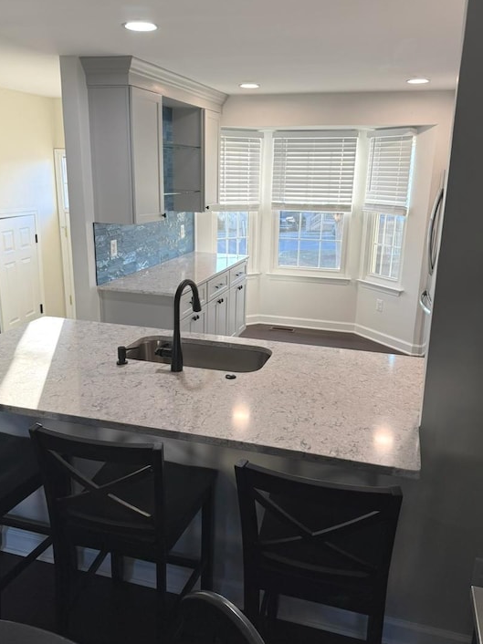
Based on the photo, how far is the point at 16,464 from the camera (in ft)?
6.29

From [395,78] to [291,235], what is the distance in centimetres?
233

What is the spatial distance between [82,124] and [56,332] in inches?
65.6

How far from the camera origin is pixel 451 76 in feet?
12.4

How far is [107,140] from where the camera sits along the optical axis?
3541 millimetres

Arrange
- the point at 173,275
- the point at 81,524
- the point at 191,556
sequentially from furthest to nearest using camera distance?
the point at 173,275 → the point at 191,556 → the point at 81,524

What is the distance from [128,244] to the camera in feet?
13.8

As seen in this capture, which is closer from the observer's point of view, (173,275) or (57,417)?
(57,417)

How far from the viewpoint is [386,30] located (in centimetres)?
256

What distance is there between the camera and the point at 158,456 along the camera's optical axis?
4.64ft

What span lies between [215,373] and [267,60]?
2288mm

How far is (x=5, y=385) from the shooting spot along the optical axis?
6.42 ft

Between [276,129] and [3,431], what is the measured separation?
4.22 m

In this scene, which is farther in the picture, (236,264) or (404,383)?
(236,264)

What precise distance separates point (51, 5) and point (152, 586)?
256 centimetres

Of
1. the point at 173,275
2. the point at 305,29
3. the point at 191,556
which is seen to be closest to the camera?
the point at 191,556

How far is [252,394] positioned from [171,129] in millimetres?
3623

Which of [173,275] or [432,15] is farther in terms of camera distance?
[173,275]

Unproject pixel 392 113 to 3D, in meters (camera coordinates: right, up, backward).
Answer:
(1.41, 1.96, -4.74)

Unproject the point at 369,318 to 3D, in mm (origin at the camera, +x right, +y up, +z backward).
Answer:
(1446, 38, -5765)

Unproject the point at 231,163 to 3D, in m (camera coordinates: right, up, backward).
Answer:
(-0.11, 1.79, -5.71)

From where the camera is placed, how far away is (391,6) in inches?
86.2

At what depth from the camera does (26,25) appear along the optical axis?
2567 millimetres
